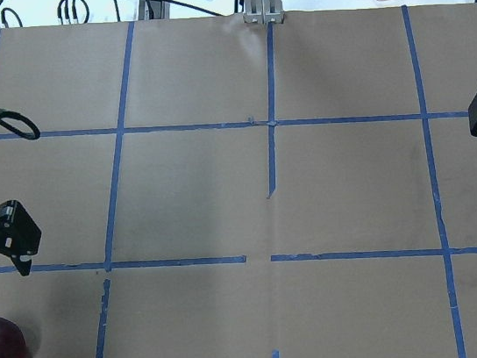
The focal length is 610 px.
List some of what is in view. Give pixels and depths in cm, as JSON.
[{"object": "aluminium frame post", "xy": [262, 2], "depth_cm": 102.8}]
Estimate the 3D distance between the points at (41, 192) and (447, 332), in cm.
64.0
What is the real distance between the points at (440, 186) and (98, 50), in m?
0.62
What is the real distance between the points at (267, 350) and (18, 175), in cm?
49.0
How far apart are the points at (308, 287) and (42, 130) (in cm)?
50.6
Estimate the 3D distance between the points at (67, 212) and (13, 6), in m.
0.55
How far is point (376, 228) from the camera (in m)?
0.90
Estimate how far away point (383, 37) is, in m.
1.04
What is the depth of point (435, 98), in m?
0.98
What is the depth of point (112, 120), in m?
1.00
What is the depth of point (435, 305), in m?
0.84
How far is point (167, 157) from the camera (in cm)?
96.5
